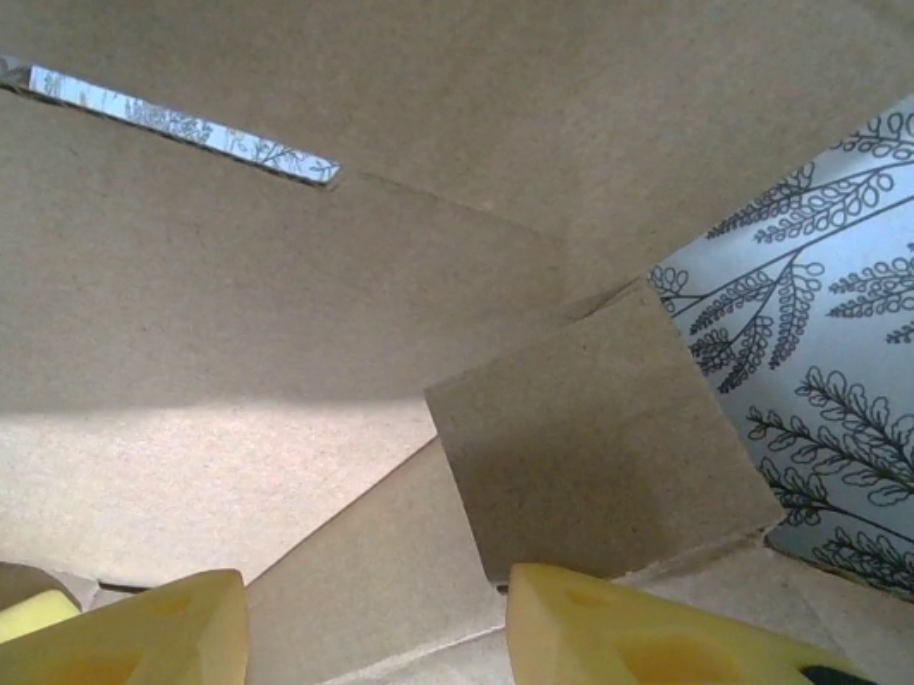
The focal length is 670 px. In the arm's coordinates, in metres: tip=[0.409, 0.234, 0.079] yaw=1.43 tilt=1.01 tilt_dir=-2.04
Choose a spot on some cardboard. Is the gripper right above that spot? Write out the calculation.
Cardboard: pixel (598, 460)
Where the gripper would land: (483, 560)
Error right in the image ≈ 0.014 m
Error up in the image ≈ 0.018 m
Image right, in the arm's axes = (cos(yaw), sin(yaw)) = (cos(1.43), sin(1.43)) = (0.140, 0.990)
Image up, in the arm's axes = (-sin(yaw), cos(yaw)) = (-0.990, 0.140)
Move = error right · image right + error up · image up = 0.014 · (0.140, 0.990) + 0.018 · (-0.990, 0.140) = (-0.016, 0.016) m
Goal = tip + move = (0.409, 0.234) + (-0.016, 0.016) = (0.393, 0.250) m
Length of the move = √((-0.016)² + 0.016²) = 0.023 m
Lined up (within 0.02 m)? 0.023 ≥ 0.02, so no
